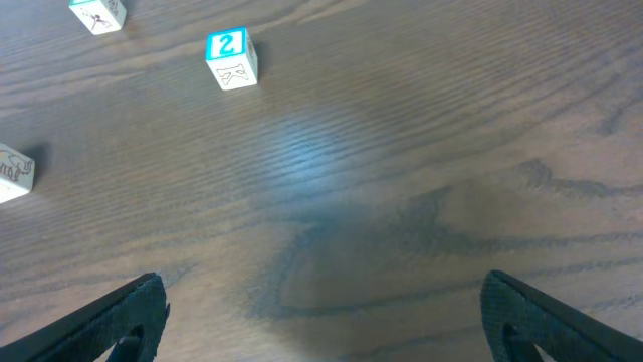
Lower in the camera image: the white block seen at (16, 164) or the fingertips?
the fingertips
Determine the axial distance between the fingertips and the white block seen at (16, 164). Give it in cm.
14.0
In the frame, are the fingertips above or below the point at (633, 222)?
below
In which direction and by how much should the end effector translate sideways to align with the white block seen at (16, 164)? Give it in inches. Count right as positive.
-8.5
